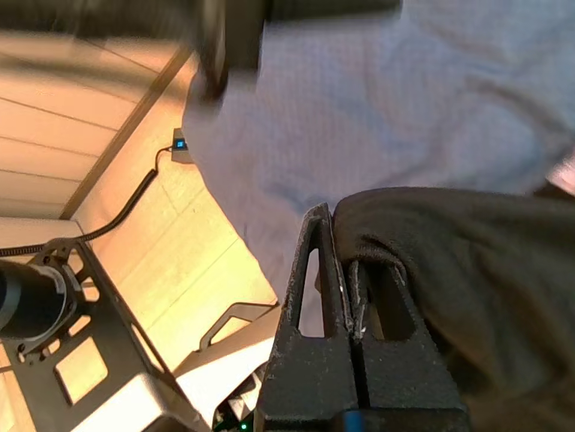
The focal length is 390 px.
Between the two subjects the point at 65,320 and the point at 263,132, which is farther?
the point at 65,320

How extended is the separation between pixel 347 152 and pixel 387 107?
0.145 feet

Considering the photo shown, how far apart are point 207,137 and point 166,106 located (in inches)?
42.42

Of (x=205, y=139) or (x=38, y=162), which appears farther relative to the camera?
(x=38, y=162)

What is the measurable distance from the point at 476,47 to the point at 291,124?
5.80 inches

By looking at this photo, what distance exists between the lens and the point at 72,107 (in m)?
1.188

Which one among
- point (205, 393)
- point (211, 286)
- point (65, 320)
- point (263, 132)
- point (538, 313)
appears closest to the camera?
point (538, 313)

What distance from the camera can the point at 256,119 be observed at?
0.344m

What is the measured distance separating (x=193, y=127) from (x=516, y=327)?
348 millimetres

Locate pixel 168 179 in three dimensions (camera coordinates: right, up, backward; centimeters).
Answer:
(-40.4, 12.2, -131.7)

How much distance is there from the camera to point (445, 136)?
257 millimetres

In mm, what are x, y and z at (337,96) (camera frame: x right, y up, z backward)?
(39, 94, -303)

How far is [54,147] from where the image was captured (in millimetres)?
1254

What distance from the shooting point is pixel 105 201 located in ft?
4.764

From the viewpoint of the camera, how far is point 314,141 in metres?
0.310

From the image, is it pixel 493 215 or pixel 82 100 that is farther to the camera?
pixel 82 100

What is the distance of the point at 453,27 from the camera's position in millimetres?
258

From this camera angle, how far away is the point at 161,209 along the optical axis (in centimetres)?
131.3

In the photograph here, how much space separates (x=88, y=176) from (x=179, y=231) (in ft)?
1.489

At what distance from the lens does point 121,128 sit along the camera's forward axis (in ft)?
4.455

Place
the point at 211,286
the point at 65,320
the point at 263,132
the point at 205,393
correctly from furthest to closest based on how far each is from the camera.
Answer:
the point at 211,286 > the point at 205,393 > the point at 65,320 > the point at 263,132

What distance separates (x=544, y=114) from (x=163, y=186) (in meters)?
1.241

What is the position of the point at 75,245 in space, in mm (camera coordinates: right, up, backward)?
(-278, -38, -514)
